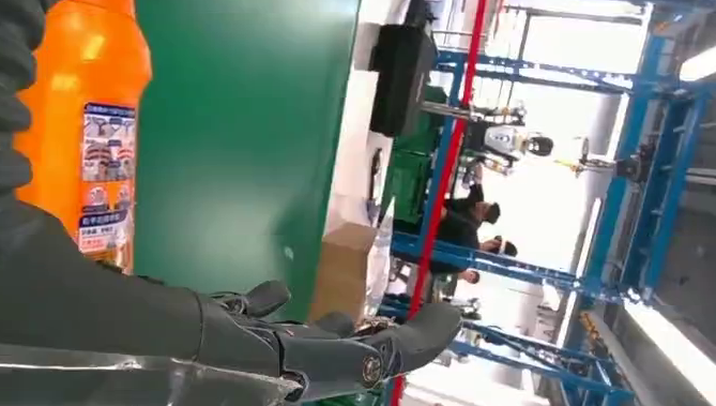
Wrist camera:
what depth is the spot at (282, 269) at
about 0.85 meters

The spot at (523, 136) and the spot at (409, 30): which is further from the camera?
the spot at (523, 136)

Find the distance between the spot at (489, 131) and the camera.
about 3.95 meters

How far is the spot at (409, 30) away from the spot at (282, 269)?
about 0.66 meters

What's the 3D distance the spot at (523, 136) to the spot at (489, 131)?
about 0.30 meters

